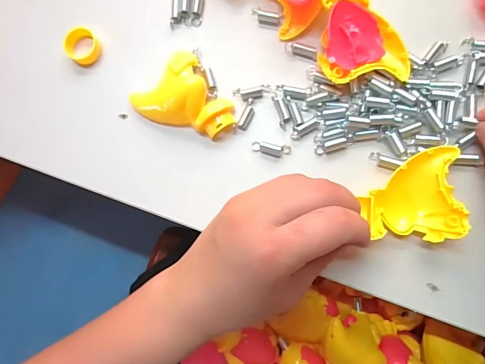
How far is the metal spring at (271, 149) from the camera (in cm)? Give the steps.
Opposite edges: (251, 146), (290, 152)
Physical size ≈ 2.8 cm
Size in pixels = √((290 − 251)² + (152 − 146)²) = 39 px
Focal length ≈ 360 px
Distance from the camera = focal length × physical size ÷ size in pixels = 360 × 2.8 ÷ 39 = 25.8 cm
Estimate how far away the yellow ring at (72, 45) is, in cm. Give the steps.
Opposite edges: (82, 26), (82, 66)
Physical size ≈ 3.1 cm
Size in pixels = 66 − 26 = 40 px
Distance from the camera = focal length × physical size ÷ size in pixels = 360 × 3.1 ÷ 40 = 27.9 cm
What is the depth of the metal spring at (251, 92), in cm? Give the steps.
Opposite edges: (233, 95), (270, 89)
Physical size ≈ 2.8 cm
Size in pixels = √((270 − 233)² + (95 − 89)²) = 37 px
Distance from the camera = focal length × physical size ÷ size in pixels = 360 × 2.8 ÷ 37 = 27.2 cm
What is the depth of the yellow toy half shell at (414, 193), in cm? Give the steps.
Opposite edges: (360, 211), (469, 212)
Physical size ≈ 7.1 cm
Size in pixels = √((469 − 360)² + (212 − 211)²) = 109 px
Distance from the camera = focal length × physical size ÷ size in pixels = 360 × 7.1 ÷ 109 = 23.4 cm
